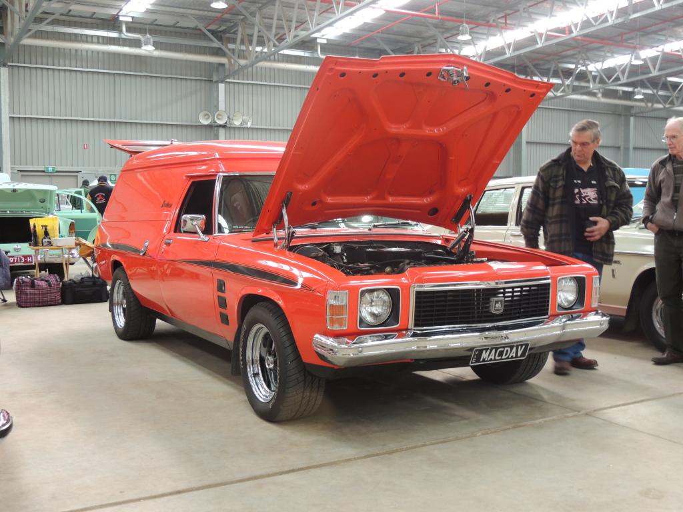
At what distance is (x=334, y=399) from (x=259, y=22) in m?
15.5

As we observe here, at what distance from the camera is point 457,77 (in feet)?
12.5

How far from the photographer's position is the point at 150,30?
20.7m

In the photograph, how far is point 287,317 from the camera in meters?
3.71

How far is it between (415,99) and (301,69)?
17844 millimetres

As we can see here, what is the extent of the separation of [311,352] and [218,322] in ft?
3.91

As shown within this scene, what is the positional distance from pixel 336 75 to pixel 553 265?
1.86 meters

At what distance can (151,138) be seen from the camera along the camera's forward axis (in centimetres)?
2131

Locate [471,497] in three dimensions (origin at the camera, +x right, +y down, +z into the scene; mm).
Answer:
(557, 1036, 2936)

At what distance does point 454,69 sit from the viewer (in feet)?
12.4

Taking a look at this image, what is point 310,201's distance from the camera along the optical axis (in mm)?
4320

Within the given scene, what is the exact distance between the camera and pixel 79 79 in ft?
66.6

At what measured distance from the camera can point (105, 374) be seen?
515cm

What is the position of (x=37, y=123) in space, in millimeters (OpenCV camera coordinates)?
(-8891, -3894, 20000)

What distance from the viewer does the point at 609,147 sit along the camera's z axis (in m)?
28.7

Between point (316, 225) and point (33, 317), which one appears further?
point (33, 317)

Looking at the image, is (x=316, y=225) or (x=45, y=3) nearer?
(x=316, y=225)

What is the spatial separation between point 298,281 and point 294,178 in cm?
75

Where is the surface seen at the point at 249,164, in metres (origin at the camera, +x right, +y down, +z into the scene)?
(-0.67, -0.67, 4.99)

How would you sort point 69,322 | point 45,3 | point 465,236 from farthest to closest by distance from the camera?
point 45,3, point 69,322, point 465,236

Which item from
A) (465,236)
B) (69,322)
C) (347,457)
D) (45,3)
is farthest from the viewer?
(45,3)

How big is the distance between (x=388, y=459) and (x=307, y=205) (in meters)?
1.70

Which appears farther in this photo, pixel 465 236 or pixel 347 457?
pixel 465 236
